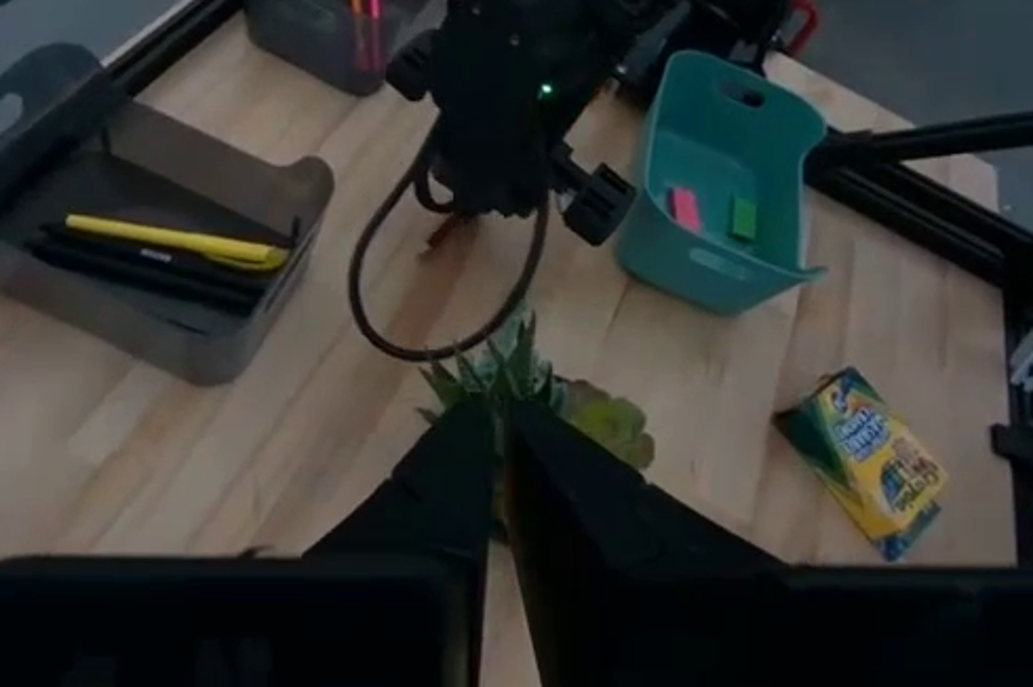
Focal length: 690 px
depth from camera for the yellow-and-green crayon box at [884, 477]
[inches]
18.1 in
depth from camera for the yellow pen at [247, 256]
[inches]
17.3 in
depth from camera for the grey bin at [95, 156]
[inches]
18.2 in
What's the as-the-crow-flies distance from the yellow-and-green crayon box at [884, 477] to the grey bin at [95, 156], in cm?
57.9 cm
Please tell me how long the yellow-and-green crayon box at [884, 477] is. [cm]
11.2 cm
